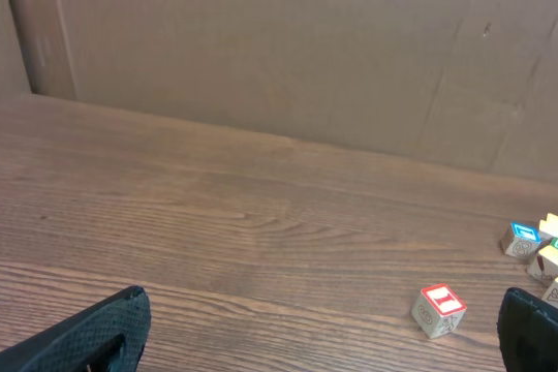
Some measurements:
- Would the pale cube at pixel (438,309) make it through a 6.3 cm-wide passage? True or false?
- True.
